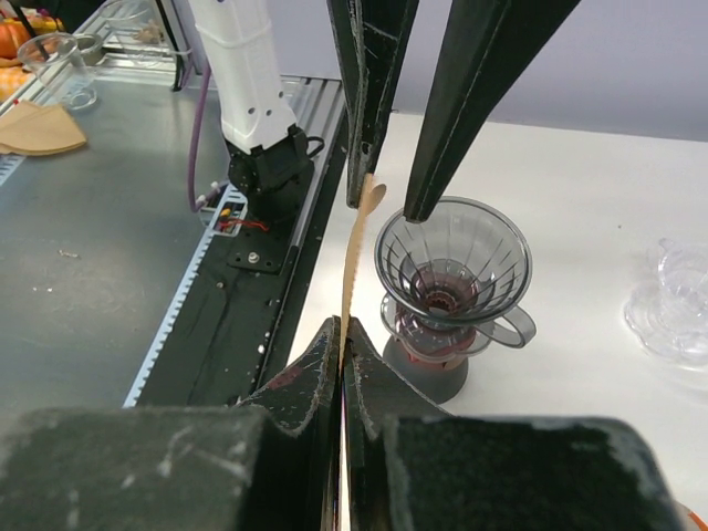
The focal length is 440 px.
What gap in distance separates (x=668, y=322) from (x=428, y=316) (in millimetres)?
374

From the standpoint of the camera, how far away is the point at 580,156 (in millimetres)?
637

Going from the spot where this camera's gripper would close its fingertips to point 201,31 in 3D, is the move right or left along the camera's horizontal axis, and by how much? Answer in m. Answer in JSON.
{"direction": "left", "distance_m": 0.127}

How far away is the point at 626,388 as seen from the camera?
17.59 inches

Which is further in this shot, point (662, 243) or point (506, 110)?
point (506, 110)

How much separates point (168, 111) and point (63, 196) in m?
0.220

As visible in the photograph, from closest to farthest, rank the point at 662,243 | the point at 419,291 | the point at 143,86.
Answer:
the point at 419,291 < the point at 662,243 < the point at 143,86

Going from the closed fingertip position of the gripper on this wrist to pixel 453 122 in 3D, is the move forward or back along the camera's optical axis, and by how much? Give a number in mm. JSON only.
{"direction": "back", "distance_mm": 35}

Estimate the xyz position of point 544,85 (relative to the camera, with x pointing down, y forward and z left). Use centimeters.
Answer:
(-29.8, 69.7, -31.0)

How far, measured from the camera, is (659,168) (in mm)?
618

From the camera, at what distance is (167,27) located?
28.04 inches

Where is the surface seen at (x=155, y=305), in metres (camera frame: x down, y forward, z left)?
(0.044, 0.520, 0.239)

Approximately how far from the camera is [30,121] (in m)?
0.706

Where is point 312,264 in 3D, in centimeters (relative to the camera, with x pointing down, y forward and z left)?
(-0.5, 55.1, 5.3)

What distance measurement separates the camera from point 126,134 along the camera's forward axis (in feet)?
2.292

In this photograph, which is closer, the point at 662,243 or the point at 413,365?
the point at 413,365

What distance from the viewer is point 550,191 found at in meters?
0.600

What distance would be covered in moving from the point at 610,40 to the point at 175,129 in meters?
0.675

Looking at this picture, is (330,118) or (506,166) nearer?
(506,166)

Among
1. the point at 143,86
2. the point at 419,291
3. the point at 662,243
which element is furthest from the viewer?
the point at 143,86

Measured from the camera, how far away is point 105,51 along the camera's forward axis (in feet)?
2.753

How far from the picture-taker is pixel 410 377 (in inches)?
15.70

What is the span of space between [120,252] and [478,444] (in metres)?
0.620

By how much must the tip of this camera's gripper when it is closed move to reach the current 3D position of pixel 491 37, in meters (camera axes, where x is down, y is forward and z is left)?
(-0.073, -0.050, -0.035)

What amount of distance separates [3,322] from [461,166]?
62.6 centimetres

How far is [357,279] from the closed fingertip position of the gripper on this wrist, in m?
0.384

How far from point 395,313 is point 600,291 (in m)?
0.318
